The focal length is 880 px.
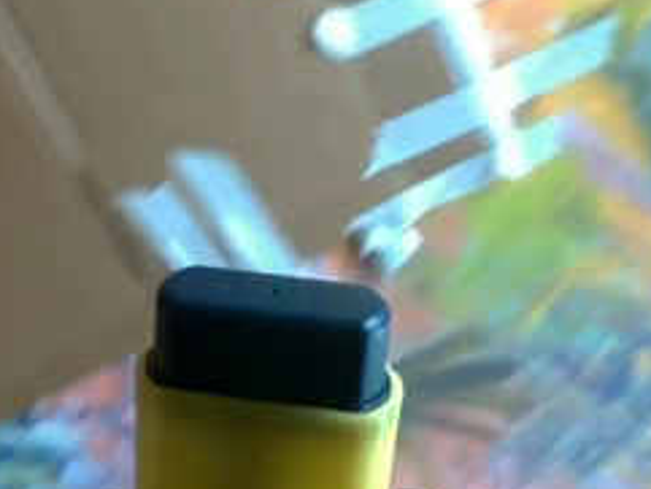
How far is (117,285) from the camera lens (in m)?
0.96

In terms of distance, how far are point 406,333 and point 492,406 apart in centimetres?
16.9

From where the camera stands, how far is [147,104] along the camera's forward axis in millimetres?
901

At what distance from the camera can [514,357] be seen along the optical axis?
114.5 centimetres

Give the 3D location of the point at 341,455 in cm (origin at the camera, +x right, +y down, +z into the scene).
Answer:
(0.1, 1.9, 8.0)

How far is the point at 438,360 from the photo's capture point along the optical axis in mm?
1116

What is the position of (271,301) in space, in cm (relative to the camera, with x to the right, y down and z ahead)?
(-0.5, 0.5, 7.9)

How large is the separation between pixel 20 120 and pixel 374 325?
2.819ft

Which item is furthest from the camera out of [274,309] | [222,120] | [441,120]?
[441,120]

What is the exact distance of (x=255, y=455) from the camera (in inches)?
3.16

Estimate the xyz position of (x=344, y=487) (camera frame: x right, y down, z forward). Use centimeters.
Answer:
(0.2, 2.2, 8.1)

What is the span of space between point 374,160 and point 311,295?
36.38 inches

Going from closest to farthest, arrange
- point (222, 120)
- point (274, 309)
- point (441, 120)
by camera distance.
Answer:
point (274, 309)
point (222, 120)
point (441, 120)

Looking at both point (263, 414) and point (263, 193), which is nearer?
point (263, 414)

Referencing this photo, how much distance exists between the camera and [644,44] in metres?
1.04

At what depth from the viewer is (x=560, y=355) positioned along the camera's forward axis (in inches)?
45.77

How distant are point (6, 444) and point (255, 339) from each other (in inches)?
39.47

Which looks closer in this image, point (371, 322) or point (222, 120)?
point (371, 322)

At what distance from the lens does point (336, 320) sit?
0.08m

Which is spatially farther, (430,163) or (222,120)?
(430,163)

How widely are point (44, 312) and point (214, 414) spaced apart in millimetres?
916

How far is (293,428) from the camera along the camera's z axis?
0.261ft

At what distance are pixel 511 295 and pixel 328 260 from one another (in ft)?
0.81
